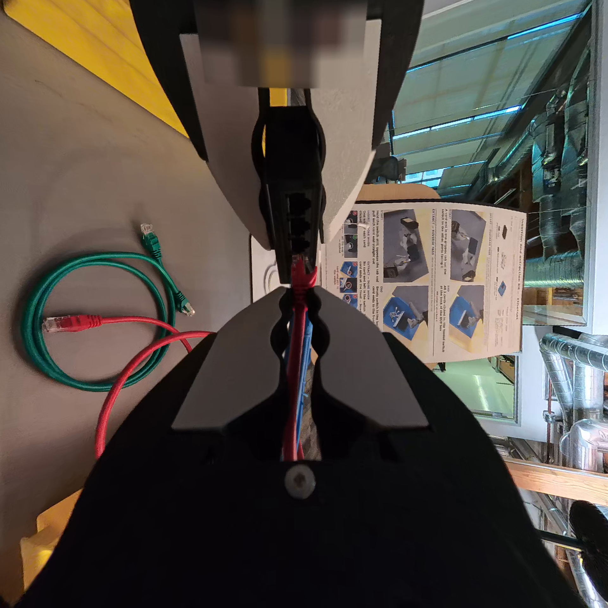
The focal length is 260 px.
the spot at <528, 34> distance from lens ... 116.4 in
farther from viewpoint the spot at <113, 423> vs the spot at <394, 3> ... the spot at <113, 423>
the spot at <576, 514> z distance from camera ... 55.7 in
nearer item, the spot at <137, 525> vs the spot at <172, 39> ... the spot at <137, 525>
